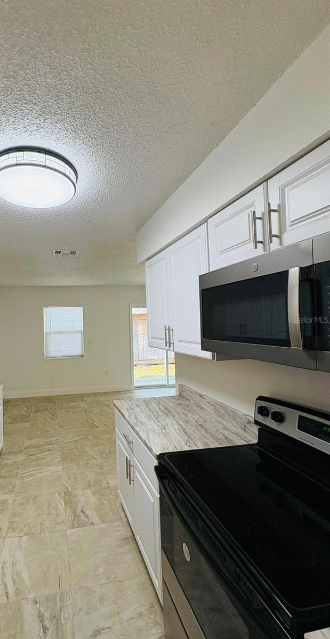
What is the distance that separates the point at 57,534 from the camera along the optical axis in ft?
8.93

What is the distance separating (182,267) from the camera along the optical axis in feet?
7.73

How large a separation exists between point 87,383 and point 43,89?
294 inches

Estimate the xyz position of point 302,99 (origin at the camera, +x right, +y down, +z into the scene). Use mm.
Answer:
(445, -713, 1181)

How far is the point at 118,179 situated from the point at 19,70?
1006mm

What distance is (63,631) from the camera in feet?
6.01

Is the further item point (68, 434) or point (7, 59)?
point (68, 434)

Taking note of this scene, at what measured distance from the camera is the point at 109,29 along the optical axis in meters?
1.05

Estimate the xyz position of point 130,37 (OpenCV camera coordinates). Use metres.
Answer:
(-0.10, -0.84, 1.08)

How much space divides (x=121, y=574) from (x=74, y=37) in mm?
2690

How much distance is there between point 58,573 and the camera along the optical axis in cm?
229

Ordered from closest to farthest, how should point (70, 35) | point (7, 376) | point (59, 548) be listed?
point (70, 35) < point (59, 548) < point (7, 376)

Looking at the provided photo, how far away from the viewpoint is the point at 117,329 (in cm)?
848

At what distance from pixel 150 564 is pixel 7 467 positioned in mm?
2586

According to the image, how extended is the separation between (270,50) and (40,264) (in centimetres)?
444

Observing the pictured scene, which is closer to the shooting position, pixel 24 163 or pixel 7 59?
pixel 7 59

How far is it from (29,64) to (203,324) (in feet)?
4.15

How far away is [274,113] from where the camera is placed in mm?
1335

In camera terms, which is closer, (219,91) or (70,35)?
(70,35)

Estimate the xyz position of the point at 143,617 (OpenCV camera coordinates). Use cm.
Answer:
(-11, 156, 191)

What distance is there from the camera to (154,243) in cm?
290

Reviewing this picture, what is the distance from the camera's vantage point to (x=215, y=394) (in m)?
2.56

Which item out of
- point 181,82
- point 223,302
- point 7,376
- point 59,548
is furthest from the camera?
point 7,376
